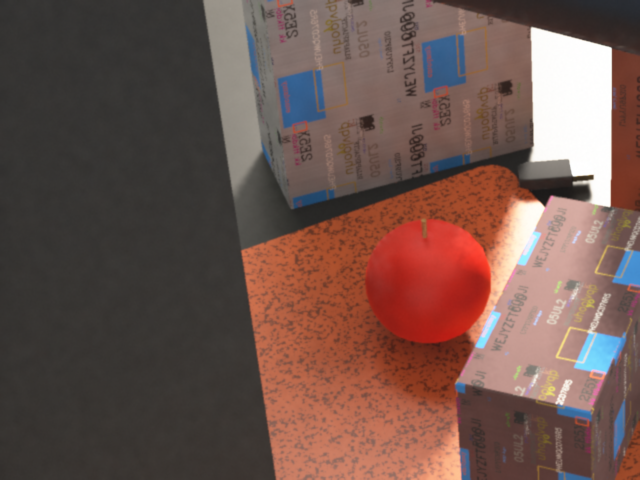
Q1. What depth does the camera see the plug seen at x=553, y=174 at? A rough figure will do.
A1. 104 centimetres

Q2. From where this photo was taken, how far away is the point at x=546, y=164? A rough figure will do.
A2. 105 centimetres

Q3. What's the depth of the point at x=207, y=119 in this frame? A rough figure will do.
A3. 70 centimetres

Q4. How far away does the point at x=218, y=66 sit from the point where this was shot? A rough figure will do.
A4. 117 centimetres

